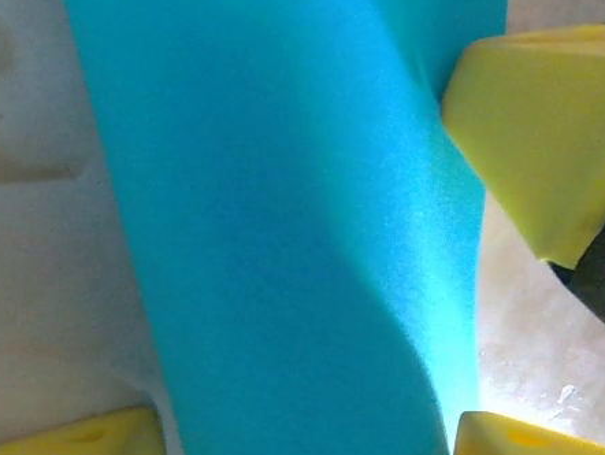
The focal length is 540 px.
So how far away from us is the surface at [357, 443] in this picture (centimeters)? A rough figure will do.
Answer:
roughly 11 cm
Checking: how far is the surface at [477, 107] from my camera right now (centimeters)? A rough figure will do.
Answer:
roughly 9 cm
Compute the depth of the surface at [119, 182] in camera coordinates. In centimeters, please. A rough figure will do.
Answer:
roughly 8 cm
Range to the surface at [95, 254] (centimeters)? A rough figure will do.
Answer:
roughly 8 cm
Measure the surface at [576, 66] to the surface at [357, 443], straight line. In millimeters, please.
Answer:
roughly 77 mm
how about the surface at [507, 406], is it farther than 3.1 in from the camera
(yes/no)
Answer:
yes
